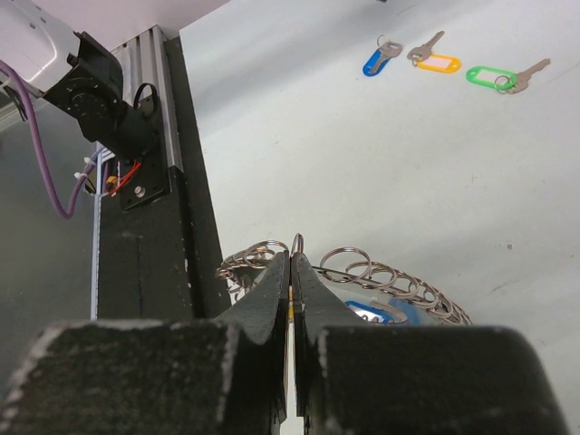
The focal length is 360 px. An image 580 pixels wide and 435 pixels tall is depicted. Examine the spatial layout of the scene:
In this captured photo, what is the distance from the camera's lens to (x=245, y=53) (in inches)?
20.89

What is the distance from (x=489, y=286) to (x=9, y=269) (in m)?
0.589

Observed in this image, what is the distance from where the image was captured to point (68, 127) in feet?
1.999

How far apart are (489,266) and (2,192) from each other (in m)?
0.716

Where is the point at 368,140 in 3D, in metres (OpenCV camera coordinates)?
(0.080, -0.086, 0.383)

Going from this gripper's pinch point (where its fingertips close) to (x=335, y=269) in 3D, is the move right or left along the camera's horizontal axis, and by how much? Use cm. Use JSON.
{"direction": "right", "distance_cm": 4.0}

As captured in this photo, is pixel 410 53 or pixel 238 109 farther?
pixel 238 109

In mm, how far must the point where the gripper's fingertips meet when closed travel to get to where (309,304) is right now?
61

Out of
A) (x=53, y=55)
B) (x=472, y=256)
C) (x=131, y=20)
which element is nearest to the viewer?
(x=472, y=256)

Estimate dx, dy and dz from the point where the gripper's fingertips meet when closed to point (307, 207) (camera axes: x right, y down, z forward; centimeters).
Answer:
(1.5, -3.0, 22.1)

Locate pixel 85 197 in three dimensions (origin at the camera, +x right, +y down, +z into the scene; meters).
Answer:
(-0.298, -0.032, 0.503)

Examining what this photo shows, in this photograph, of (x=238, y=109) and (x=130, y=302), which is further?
(x=238, y=109)

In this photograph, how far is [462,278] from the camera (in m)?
0.288

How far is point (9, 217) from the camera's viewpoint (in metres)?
0.544

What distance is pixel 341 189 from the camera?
0.366 metres

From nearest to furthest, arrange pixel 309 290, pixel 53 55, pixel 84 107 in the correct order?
1. pixel 309 290
2. pixel 53 55
3. pixel 84 107

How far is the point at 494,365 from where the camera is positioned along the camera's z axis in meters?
0.032

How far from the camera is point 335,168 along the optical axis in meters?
0.380

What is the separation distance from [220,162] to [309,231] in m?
0.162

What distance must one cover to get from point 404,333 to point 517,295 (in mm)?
288

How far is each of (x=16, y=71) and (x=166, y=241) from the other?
0.730 ft

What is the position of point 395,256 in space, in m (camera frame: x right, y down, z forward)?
(0.090, 0.033, 0.314)

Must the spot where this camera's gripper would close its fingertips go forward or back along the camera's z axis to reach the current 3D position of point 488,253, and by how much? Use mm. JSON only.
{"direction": "forward", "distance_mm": 140}

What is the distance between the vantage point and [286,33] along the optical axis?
20.34 inches

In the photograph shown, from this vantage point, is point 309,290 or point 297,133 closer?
point 309,290

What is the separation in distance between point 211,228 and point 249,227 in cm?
5.2

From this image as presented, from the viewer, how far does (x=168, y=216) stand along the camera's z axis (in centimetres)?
42.6
